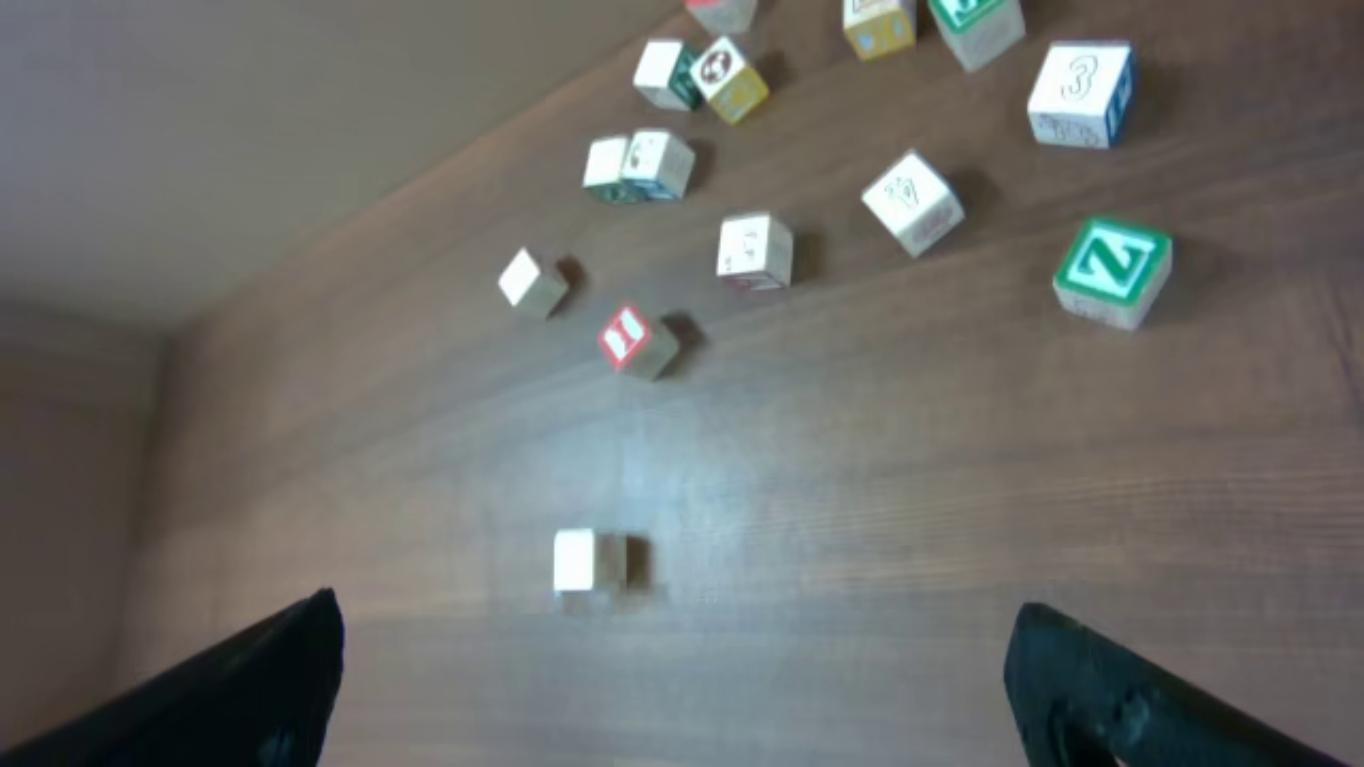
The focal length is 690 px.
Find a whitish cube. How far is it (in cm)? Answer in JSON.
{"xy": [911, 201], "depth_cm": 31.2}
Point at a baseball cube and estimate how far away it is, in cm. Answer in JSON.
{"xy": [1088, 77], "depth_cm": 27.8}
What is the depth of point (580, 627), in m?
0.407
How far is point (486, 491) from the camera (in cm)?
48.0
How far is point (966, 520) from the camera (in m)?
0.297
